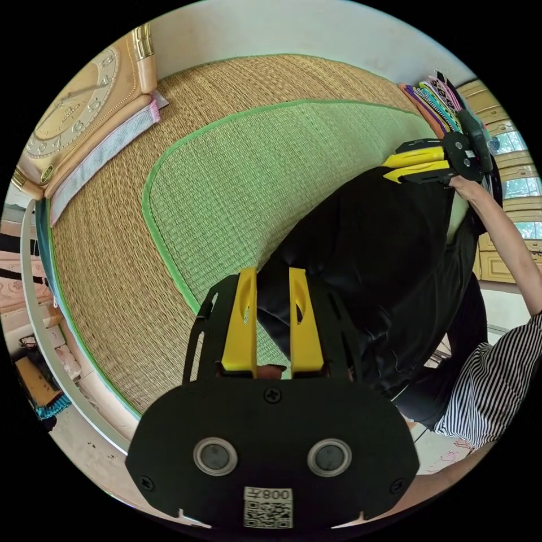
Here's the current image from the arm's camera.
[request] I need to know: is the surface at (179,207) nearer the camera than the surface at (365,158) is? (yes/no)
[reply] Yes
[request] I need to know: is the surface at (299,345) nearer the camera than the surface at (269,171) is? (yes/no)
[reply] Yes
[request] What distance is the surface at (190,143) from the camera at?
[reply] 16.4 centimeters
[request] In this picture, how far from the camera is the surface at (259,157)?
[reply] 18.5 centimeters
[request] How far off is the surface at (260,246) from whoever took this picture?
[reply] 19.4 centimeters
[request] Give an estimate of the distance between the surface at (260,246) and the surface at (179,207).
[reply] 11.8 centimeters
